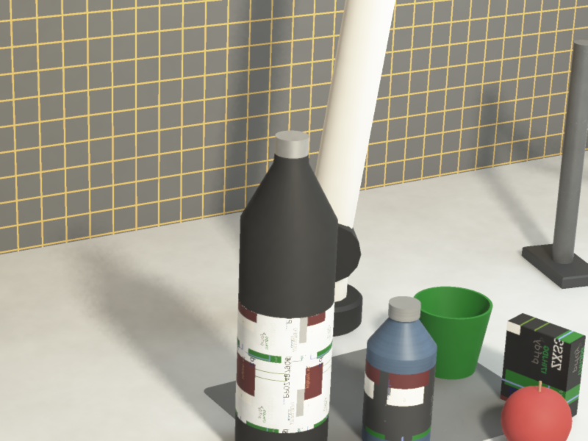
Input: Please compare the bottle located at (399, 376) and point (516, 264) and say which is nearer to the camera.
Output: Closer: the bottle located at (399, 376)
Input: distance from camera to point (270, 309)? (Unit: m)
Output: About 1.37 meters.
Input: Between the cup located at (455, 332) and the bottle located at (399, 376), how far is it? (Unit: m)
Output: Somewhere around 0.17 meters.
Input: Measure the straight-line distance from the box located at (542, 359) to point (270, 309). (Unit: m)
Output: My estimate is 0.31 meters.
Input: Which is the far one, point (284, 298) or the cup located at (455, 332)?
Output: The more distant is the cup located at (455, 332).
